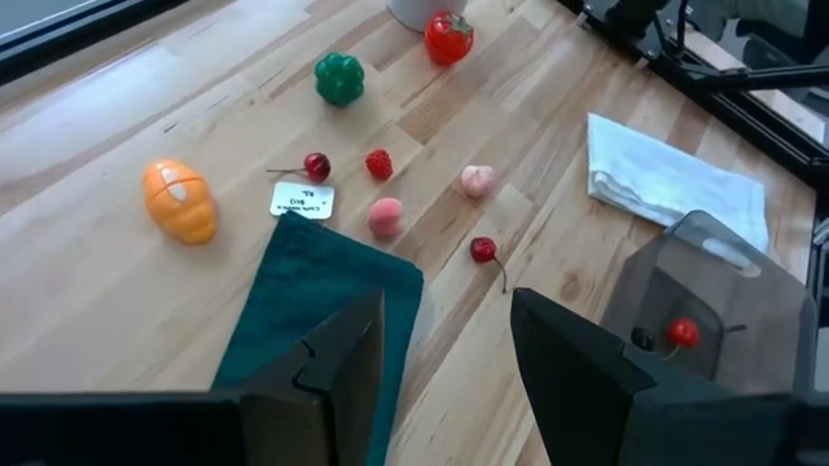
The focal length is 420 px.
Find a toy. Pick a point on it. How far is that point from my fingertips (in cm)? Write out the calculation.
Where the fingertips would meet: at (455, 310), depth ≈ 11.0 cm
Toy: at (179, 205), depth ≈ 29.8 cm
Forward = object depth - fingertip depth = 29.8 - 11.0 = 18.8 cm
Right of the fingertips ≈ -18.0 cm
Down from the fingertips ≈ -4.2 cm
Distance = √(forward² + right² + down²) = √(18.8² + (-18.0)² + (-4.2)²) = 26.4 cm
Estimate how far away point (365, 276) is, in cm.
33.4
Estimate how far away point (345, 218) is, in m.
0.364
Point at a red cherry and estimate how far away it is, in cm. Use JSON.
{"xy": [482, 246], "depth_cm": 37.6}
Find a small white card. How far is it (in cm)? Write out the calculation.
Pixel: (306, 199)
Edge pixels: (274, 198), (332, 204)
Size in the image = √((332 - 274)² + (204 - 198)²) = 58 px
Physical size ≈ 4.8 cm
Distance = focal length · physical size / size in the image = 420 · 4.8 / 58 = 34.8 cm
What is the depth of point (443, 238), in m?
0.384
